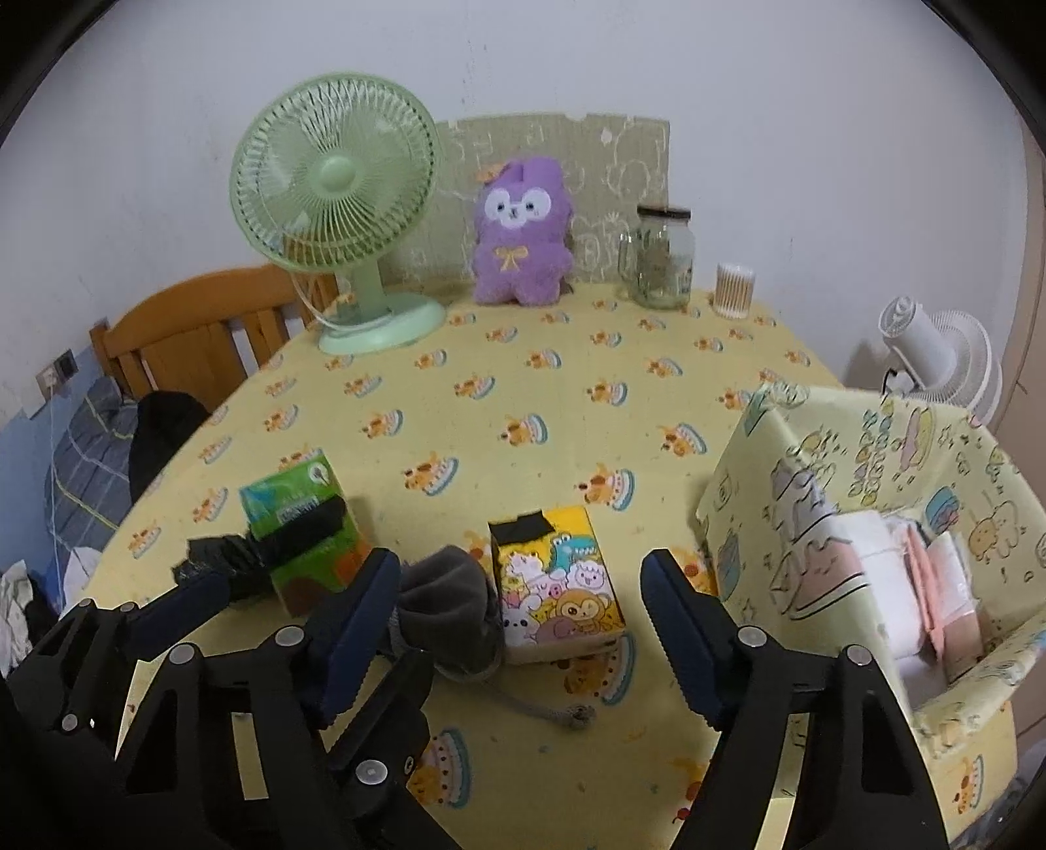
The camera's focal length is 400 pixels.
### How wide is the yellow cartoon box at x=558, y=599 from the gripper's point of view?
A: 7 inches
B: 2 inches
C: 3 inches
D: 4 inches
B: 2 inches

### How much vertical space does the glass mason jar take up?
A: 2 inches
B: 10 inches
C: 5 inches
C: 5 inches

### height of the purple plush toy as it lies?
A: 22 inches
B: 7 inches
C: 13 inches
B: 7 inches

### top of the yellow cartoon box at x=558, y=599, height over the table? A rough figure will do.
1 inch.

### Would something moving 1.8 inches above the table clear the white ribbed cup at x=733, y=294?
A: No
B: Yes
A: No

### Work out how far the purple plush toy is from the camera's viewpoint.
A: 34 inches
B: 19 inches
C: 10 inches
B: 19 inches

